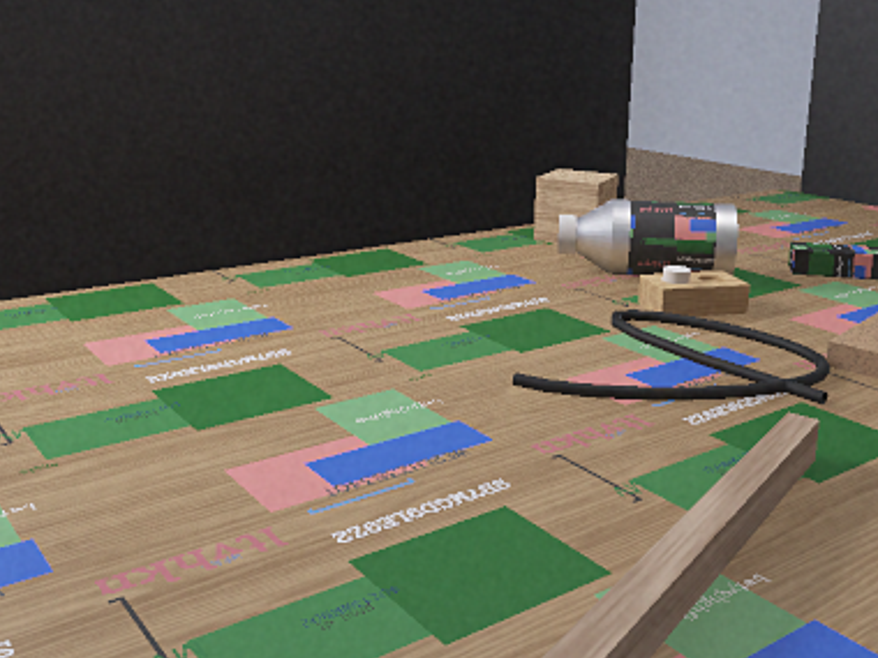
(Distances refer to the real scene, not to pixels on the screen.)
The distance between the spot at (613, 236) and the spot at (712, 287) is 96 millimetres.
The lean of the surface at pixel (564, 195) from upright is 0°.
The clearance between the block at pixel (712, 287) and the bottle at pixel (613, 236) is 27 millimetres.
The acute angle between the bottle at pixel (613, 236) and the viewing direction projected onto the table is 82°.
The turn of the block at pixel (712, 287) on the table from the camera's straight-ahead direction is 76°.
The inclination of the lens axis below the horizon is 18°.
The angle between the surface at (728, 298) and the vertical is 1°.
